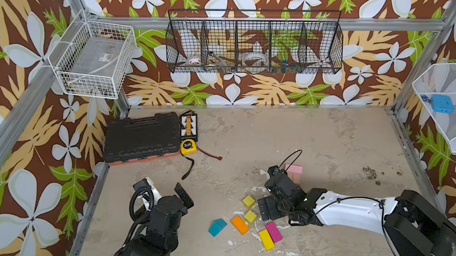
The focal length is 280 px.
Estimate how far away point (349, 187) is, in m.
0.988
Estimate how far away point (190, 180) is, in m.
1.008
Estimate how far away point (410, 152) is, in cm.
112.0
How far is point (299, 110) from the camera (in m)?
1.221
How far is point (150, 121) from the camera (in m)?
1.131
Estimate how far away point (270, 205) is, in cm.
82.1
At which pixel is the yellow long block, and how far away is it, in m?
(267, 240), 0.866 m
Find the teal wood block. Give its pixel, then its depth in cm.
(218, 225), 88.1 cm
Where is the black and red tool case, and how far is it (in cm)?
(126, 139), 106.5 cm
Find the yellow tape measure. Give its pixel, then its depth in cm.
(188, 146), 106.6 cm
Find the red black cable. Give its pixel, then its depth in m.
(219, 157), 1.066 m
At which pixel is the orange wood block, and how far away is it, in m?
(236, 220), 0.902 m
